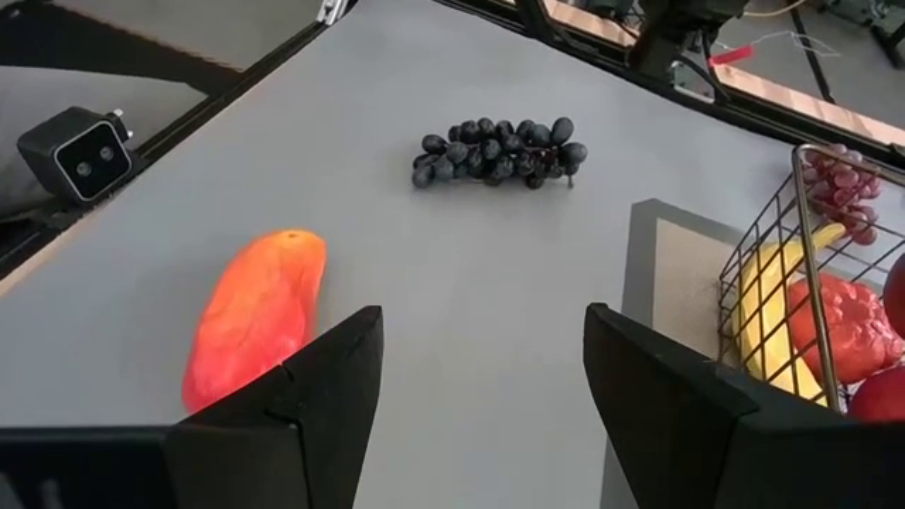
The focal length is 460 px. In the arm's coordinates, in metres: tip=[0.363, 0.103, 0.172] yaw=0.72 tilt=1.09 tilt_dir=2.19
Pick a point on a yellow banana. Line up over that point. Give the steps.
Yellow banana: pixel (765, 362)
Going straight down, the gripper lands at: (408, 505)
Offset right in the picture ≈ 0.200 m
Offset up in the picture ≈ 0.070 m
Picture right, in the arm's axes = (cos(yaw), sin(yaw)) = (cos(0.72), sin(0.72)) = (0.752, 0.659)
Picture up, in the arm's axes = (-sin(yaw), cos(yaw)) = (-0.659, 0.752)
Move = offset right * picture right + offset up * picture up = 0.200 * (0.752, 0.659) + 0.070 * (-0.659, 0.752) = (0.104, 0.184) m
Goal = tip + move = (0.363, 0.103) + (0.104, 0.184) = (0.467, 0.287) m
Distance to move = sqrt(0.104^2 + 0.184^2) = 0.211 m
Already lined up (within 0.02 m)? 0.211 >= 0.02, so no
